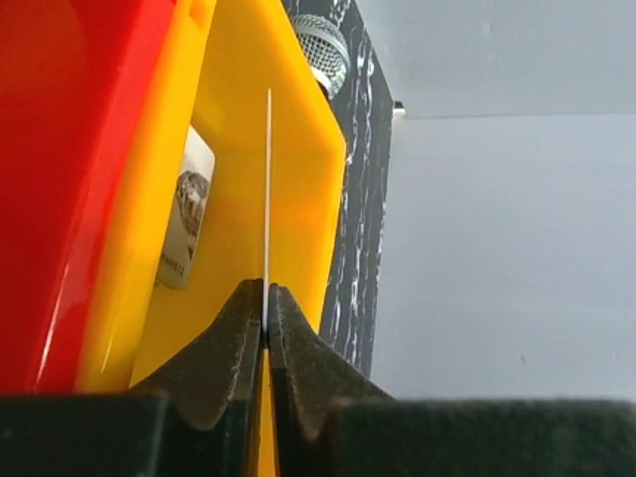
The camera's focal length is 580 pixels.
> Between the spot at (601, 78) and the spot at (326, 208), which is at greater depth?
the spot at (601, 78)
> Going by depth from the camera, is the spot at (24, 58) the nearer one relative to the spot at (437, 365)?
yes
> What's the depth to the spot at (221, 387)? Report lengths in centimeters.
about 8.1 cm
